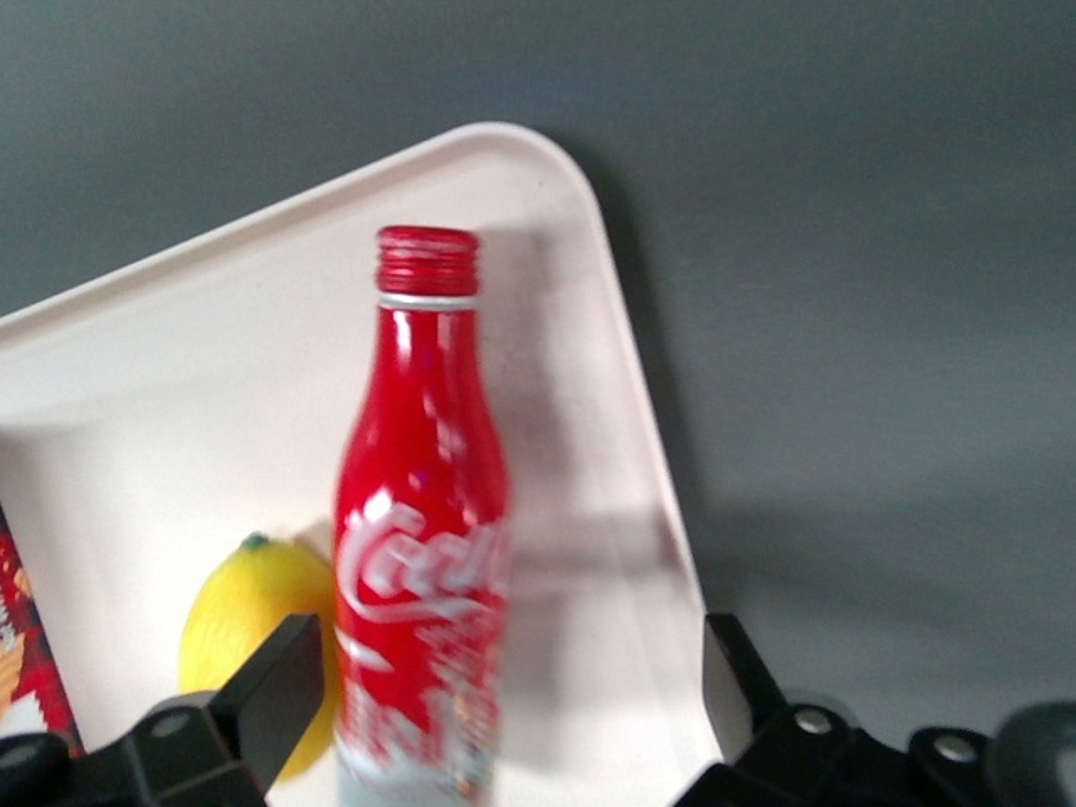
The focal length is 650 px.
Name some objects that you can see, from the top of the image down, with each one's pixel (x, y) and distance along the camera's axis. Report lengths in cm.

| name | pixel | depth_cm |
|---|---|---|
| white plastic tray | [187, 400] | 25.1 |
| red Coca-Cola bottle | [421, 545] | 17.2 |
| yellow lemon | [264, 580] | 20.9 |

